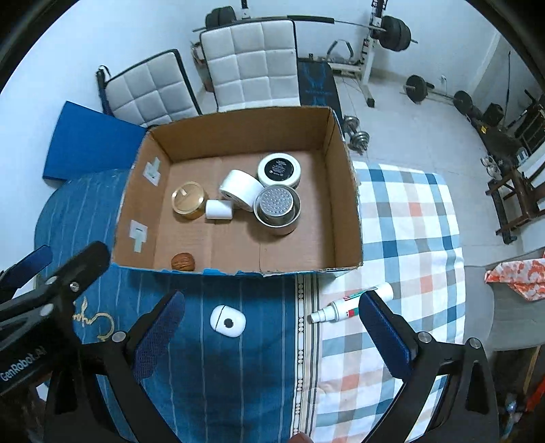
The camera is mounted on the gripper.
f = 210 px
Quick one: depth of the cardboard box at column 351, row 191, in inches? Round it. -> 10
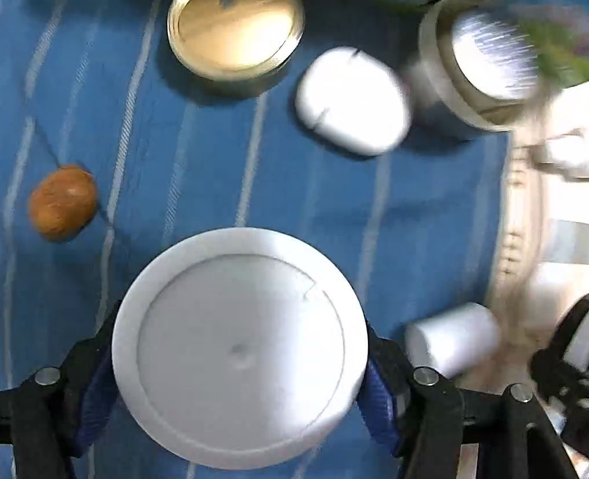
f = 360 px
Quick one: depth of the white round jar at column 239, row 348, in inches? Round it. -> 3
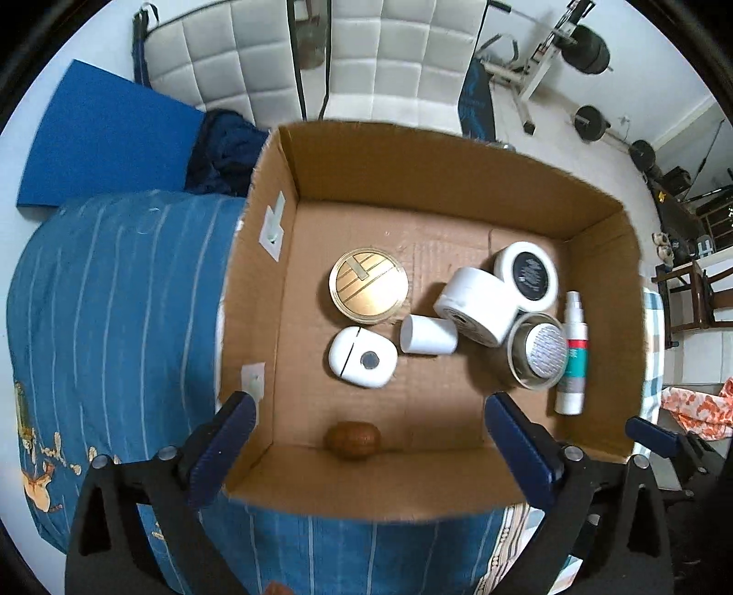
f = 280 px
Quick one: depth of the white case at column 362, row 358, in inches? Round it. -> 9
